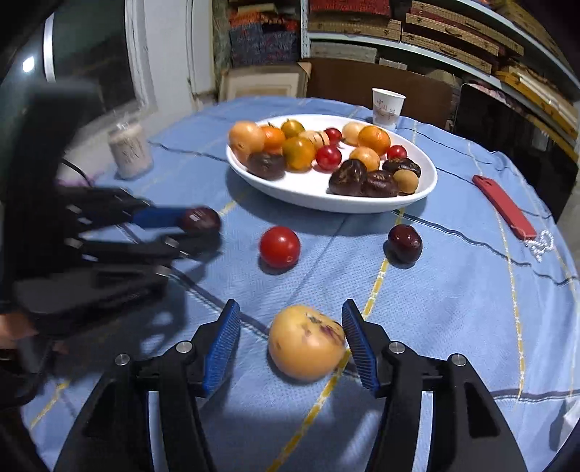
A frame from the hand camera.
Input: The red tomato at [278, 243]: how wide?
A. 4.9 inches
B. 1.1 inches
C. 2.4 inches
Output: B. 1.1 inches
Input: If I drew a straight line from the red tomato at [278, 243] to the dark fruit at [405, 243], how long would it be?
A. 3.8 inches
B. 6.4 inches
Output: A. 3.8 inches
